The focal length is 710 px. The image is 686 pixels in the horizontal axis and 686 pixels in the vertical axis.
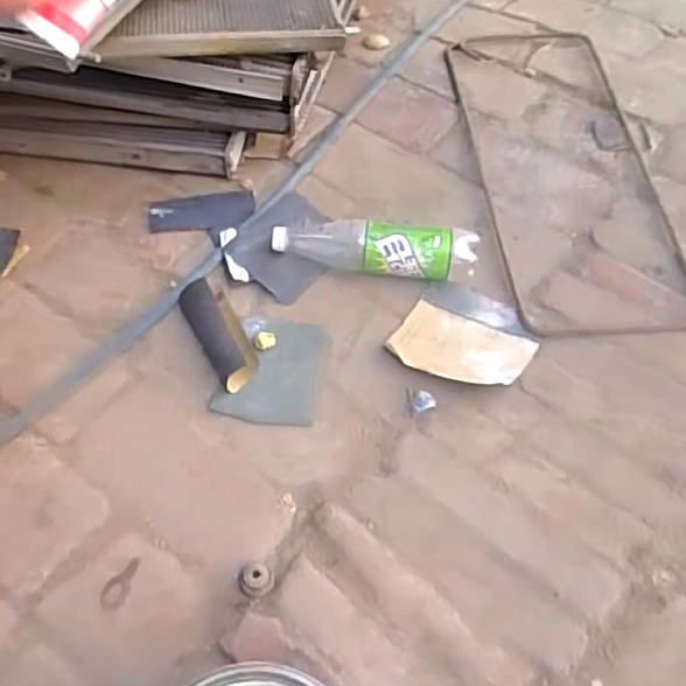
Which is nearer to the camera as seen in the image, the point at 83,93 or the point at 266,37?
the point at 266,37

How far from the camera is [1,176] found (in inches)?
36.64

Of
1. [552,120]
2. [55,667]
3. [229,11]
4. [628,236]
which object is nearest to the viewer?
[55,667]

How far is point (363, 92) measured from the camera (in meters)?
1.05

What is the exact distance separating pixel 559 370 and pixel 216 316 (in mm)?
370

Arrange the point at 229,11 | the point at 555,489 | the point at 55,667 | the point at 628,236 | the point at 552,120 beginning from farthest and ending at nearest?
the point at 552,120, the point at 628,236, the point at 229,11, the point at 555,489, the point at 55,667

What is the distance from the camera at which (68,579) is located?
649 mm

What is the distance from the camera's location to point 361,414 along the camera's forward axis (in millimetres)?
754

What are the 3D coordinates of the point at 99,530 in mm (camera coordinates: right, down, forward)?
(-231, 177, 670)

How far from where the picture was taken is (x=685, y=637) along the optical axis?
0.65 m

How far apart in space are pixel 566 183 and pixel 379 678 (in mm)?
642

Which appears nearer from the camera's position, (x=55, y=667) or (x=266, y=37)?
(x=55, y=667)

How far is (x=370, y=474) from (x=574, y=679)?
233 millimetres

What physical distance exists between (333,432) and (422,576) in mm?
163

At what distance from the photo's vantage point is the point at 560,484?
70.7 centimetres

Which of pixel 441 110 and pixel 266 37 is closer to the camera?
pixel 266 37

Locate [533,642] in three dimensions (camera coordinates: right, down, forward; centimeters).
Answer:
(15.6, 24.7, 63.5)

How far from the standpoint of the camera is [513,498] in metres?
0.70

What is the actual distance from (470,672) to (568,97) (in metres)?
0.78

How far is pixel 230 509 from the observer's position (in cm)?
69.3

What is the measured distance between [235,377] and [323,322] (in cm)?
13.1

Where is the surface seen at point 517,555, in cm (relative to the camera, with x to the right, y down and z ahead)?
(15.2, 18.7, 66.9)

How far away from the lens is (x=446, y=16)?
113.8 centimetres
